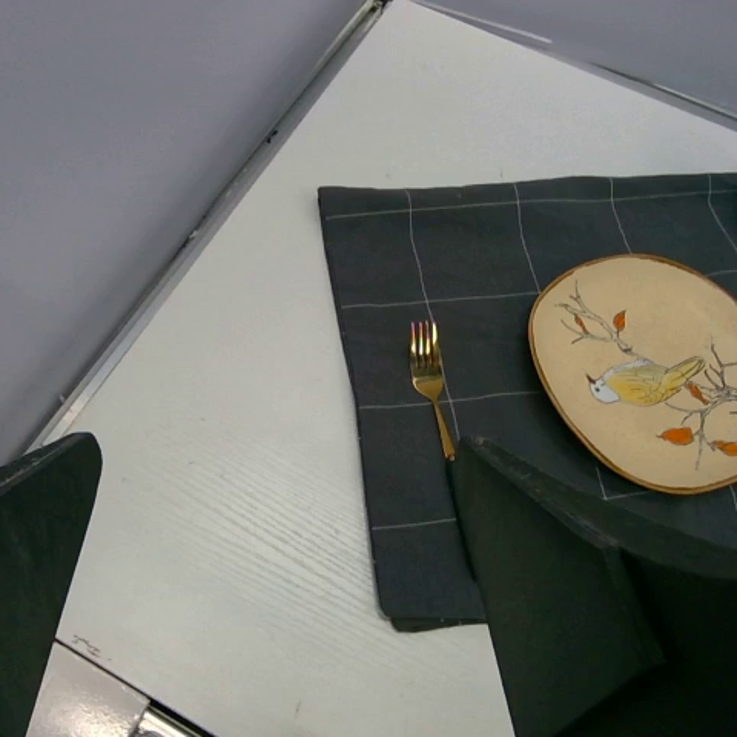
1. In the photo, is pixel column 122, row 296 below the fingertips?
no
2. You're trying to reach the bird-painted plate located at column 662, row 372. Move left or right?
right
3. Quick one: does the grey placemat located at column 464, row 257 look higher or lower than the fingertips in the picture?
higher
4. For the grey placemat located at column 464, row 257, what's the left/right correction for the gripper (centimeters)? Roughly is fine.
right by 14cm
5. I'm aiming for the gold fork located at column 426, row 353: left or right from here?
right
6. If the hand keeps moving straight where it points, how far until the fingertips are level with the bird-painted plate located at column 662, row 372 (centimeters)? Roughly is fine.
around 22cm
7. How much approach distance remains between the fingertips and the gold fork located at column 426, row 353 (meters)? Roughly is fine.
around 0.23m
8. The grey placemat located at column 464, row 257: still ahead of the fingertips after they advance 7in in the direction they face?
yes
